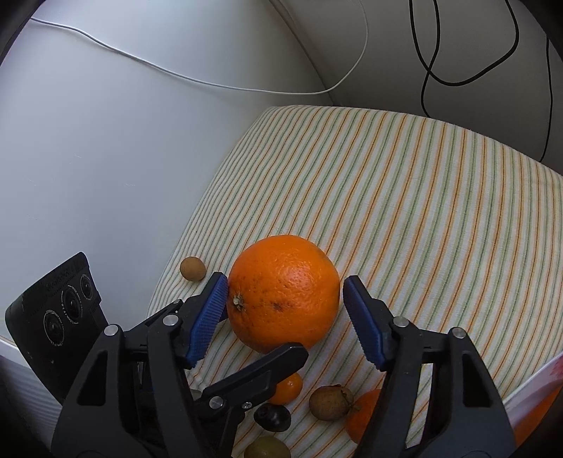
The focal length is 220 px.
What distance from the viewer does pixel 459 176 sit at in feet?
0.329

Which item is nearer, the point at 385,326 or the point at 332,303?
the point at 385,326

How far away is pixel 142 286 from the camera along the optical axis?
212 millimetres

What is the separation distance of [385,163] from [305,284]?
96mm

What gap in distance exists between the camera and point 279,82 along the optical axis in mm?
257

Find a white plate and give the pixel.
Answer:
(535, 391)

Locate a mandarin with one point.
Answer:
(361,414)

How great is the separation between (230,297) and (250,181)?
112 mm

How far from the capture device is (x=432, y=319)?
8.4 cm

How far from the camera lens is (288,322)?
0.098 metres

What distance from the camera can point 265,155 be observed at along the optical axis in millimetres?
198

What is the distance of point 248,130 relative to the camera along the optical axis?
231 mm

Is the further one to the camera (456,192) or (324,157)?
(324,157)

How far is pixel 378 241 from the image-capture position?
0.117m

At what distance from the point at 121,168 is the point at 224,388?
0.200 metres

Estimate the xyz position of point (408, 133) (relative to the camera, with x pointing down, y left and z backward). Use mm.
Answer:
(-65, -92, -130)

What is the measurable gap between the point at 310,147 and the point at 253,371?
162 mm

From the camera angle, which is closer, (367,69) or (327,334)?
(327,334)

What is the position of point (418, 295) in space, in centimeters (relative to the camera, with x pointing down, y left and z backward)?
(3.9, -7.2, -9.4)
